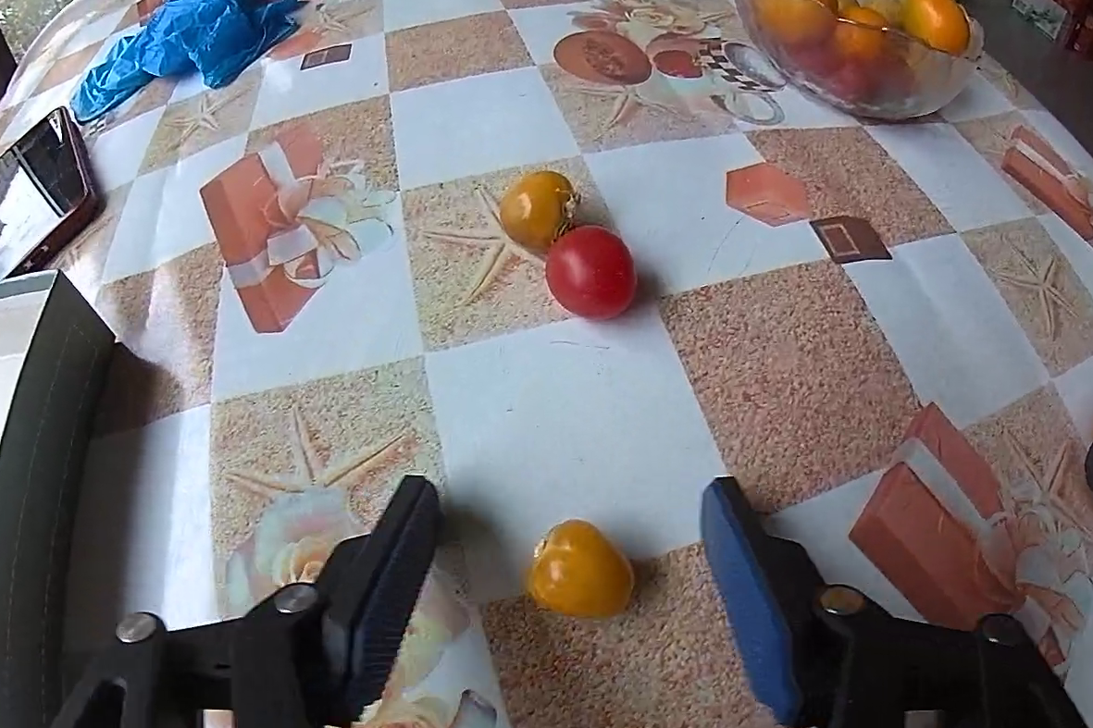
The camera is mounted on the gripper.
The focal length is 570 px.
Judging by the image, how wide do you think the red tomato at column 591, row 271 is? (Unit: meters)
0.023 meters
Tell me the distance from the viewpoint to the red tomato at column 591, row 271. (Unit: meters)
0.140 meters
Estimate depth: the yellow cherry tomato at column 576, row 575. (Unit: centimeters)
10.2 centimeters
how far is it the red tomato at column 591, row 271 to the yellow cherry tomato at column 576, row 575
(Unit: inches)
2.9 inches
